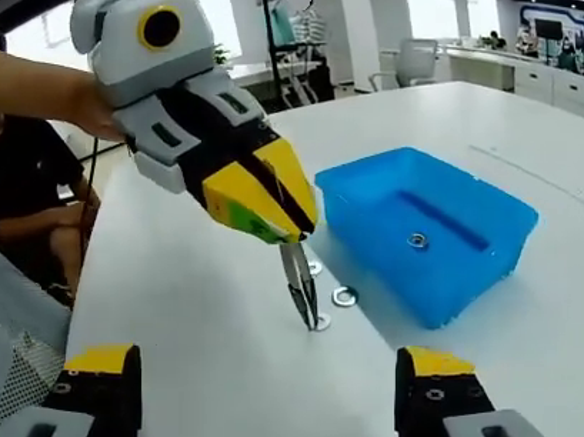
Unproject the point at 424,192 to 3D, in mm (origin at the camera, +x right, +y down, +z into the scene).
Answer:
(139, -27, 293)

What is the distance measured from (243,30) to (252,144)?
4.56 meters

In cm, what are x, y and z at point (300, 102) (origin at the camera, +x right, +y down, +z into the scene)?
(7.7, -92.4, 227.1)

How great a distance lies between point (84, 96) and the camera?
0.17m

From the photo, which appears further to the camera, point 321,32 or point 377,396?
point 321,32

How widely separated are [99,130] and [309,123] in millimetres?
476

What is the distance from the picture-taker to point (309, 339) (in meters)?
0.19

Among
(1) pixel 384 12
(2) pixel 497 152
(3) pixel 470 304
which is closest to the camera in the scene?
(3) pixel 470 304

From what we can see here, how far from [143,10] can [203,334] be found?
21.2cm

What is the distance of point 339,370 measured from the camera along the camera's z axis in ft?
0.54

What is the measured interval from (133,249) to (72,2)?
4861 mm

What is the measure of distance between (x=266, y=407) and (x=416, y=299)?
0.12 meters

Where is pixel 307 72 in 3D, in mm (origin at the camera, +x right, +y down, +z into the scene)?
(143, -1200, 2269)

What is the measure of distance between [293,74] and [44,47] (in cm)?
383.7

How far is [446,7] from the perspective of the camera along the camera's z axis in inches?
160.47

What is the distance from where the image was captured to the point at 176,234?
1.041 ft

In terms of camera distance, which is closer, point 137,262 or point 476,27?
point 137,262

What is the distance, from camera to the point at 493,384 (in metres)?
0.13

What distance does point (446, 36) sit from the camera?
14.159 ft

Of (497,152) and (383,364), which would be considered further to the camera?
(497,152)

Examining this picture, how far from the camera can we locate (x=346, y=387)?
0.504 ft

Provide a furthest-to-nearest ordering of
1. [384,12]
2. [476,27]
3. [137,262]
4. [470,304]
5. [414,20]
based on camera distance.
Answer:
[476,27] > [414,20] > [384,12] > [137,262] > [470,304]

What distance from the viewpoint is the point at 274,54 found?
1720 mm
